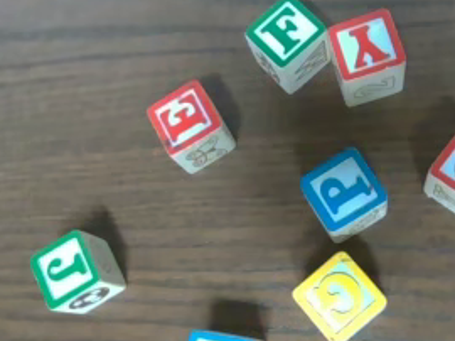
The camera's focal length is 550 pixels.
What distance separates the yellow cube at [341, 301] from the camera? Approx. 0.233m
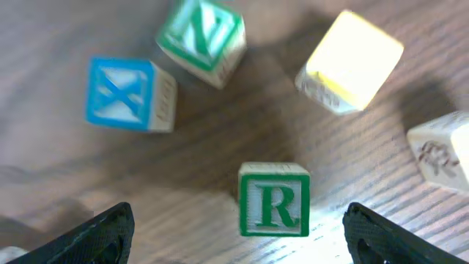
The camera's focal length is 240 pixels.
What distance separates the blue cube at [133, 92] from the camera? Approx. 0.105m
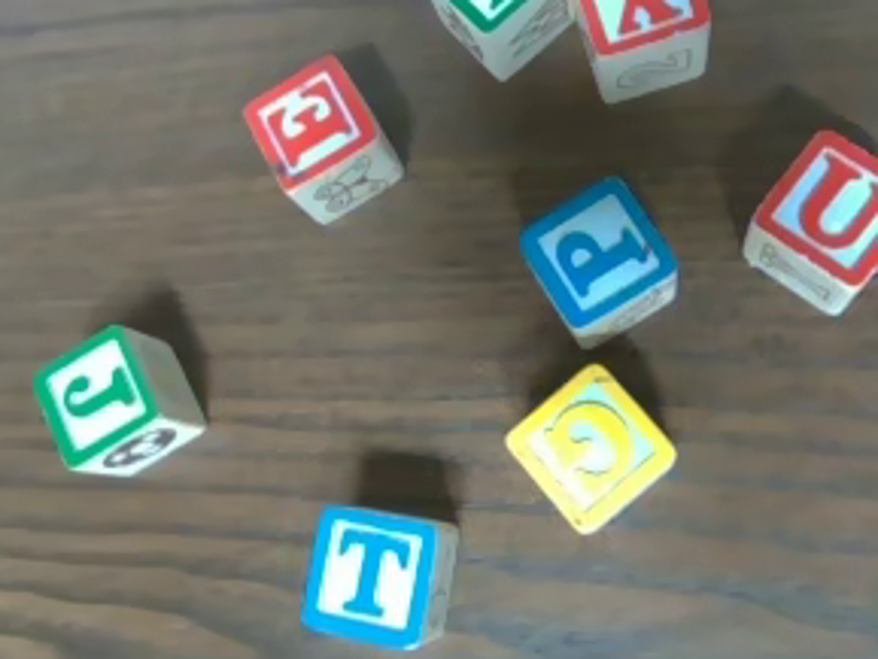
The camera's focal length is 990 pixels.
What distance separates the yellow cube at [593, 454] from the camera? Approx. 0.233m
